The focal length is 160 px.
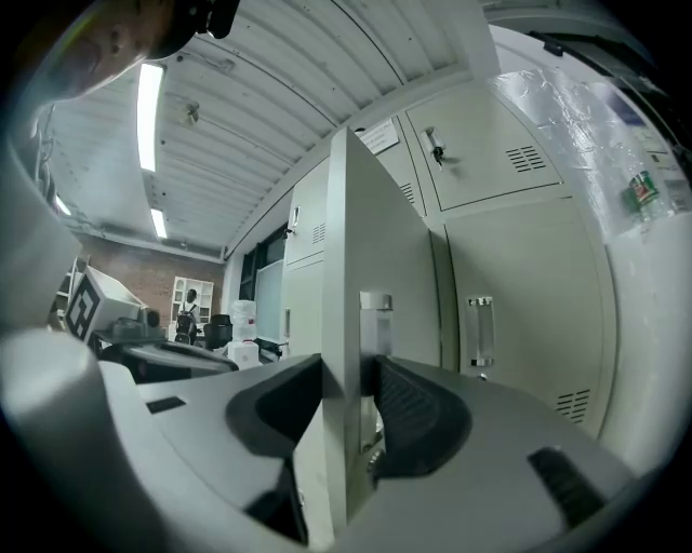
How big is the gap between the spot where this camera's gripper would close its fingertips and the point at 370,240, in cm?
8.4

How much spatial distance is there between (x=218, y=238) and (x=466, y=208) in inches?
183.97

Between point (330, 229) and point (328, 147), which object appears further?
point (328, 147)

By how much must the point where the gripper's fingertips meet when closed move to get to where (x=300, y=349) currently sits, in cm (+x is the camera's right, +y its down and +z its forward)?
(-15.0, 18.8, 40.6)

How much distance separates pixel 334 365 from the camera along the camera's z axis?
0.294ft

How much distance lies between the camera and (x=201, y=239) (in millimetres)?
3271

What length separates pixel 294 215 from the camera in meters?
0.69

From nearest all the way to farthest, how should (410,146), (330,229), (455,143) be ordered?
(330,229)
(455,143)
(410,146)

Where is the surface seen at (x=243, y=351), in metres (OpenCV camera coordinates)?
(-1.095, 0.789, 1.490)

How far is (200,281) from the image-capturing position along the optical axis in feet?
11.43

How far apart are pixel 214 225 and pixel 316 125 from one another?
2.93 meters

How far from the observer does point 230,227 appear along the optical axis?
9.785ft

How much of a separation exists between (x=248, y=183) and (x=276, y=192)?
453mm

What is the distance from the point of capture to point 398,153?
1.240 ft

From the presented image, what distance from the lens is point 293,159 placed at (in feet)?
5.39

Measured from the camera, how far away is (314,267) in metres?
0.53

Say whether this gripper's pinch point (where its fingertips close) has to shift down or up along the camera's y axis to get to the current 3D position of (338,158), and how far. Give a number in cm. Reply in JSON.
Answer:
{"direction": "up", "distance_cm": 15.1}

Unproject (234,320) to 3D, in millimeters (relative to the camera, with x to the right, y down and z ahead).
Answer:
(-1263, 479, 1596)

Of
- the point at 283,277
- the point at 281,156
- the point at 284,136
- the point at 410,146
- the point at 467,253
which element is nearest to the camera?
the point at 467,253

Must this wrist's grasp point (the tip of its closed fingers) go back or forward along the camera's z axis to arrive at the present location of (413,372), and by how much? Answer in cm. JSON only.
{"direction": "back", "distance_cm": 3.5}

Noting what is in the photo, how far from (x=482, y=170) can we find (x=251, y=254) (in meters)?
4.21

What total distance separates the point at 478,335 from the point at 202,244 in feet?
17.67

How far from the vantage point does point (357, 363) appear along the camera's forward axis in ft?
0.31

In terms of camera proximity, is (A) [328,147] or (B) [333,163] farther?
(A) [328,147]

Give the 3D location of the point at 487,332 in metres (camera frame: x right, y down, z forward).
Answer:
(0.224, 0.087, 0.207)

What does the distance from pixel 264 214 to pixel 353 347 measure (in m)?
2.69

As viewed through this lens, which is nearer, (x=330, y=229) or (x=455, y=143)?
(x=330, y=229)
